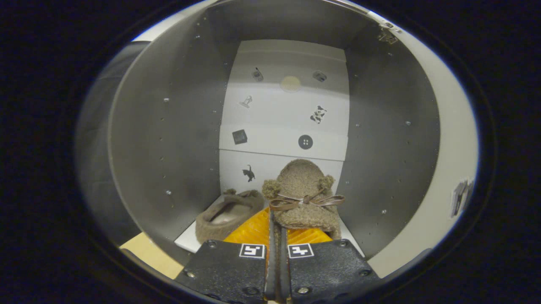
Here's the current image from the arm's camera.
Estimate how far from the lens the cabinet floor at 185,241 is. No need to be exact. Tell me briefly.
Looks like 7 inches.
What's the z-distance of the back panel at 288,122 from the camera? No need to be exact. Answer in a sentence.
It's 14 inches away.
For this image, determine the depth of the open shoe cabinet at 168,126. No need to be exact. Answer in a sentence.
The depth is 7 inches.
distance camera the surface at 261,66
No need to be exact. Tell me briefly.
Somewhere near 13 inches.
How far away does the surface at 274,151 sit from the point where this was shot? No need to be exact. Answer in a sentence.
It's roughly 15 inches from the lens.
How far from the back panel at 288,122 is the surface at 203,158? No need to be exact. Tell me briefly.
roughly 9 inches
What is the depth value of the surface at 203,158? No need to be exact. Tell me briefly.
12 inches, roughly.
